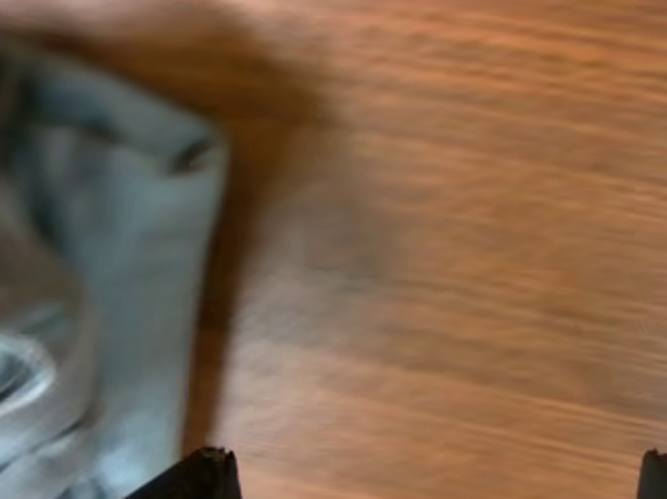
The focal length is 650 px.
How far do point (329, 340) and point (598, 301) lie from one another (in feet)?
0.24

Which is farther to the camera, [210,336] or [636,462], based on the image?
[210,336]

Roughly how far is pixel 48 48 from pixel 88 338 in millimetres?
77

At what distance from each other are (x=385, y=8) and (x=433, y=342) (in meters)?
0.09

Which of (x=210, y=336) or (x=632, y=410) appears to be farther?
(x=210, y=336)

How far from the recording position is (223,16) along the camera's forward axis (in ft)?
0.53

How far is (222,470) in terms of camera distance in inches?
3.67

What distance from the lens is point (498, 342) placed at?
16.9 centimetres

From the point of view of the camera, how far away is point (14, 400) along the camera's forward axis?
0.15 meters

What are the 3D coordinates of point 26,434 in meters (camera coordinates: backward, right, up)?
(-0.159, -0.068, -0.042)

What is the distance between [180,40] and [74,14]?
0.094 ft

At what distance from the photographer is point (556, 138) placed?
146mm

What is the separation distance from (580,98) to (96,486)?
161mm

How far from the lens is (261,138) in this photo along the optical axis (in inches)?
6.67

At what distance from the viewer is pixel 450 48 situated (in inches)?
5.80

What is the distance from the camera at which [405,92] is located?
154mm

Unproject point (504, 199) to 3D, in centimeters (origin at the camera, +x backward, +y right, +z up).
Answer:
(-15.5, 4.2, 1.2)

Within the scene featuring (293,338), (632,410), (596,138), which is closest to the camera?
(596,138)

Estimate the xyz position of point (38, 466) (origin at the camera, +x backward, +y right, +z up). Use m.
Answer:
(-0.167, -0.069, -0.052)

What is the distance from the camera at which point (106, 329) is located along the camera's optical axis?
173 millimetres

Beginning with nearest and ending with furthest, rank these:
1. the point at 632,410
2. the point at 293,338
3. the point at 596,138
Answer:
the point at 596,138 < the point at 632,410 < the point at 293,338

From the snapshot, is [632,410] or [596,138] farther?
[632,410]
